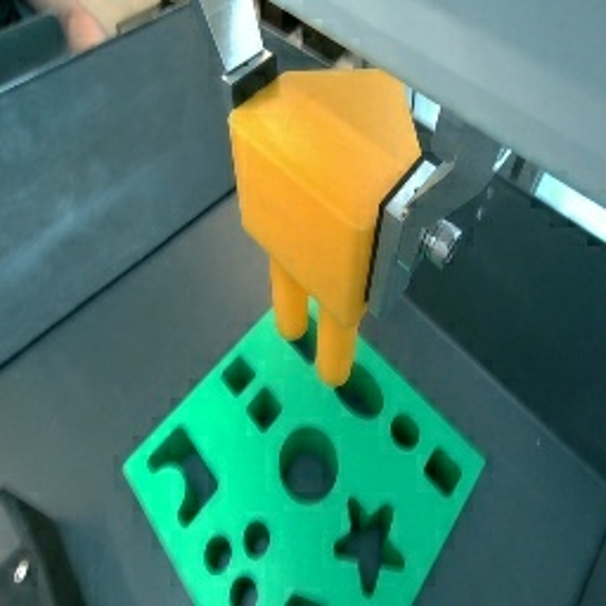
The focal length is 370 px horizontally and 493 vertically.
The point at (x=282, y=382) from the block located at (x=320, y=202), distance in cm? About 26.6 centimetres.
I'd like the distance from the camera to the point at (x=517, y=74). Measure in cm. About 6.0 centimetres.
From the camera's point of view, which is nearer: the block located at (x=320, y=202) or the point at (x=282, y=382)? The block located at (x=320, y=202).
Could you figure out which of the point at (x=510, y=441) and the point at (x=36, y=266) is farther away? The point at (x=36, y=266).
